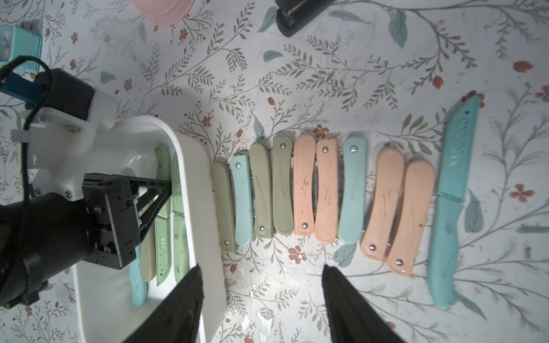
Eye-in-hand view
range to the worktop at <296, 73>	21.1 centimeters
lens-to-surface at <74, 328> distance	31.2 centimeters
the surface at <370, 25> observed depth	19.0 centimeters
point-to-point distance the surface at <263, 252>–the worktop at <296, 73>	19.1 centimeters
range to the surface at <278, 109>	21.6 centimeters
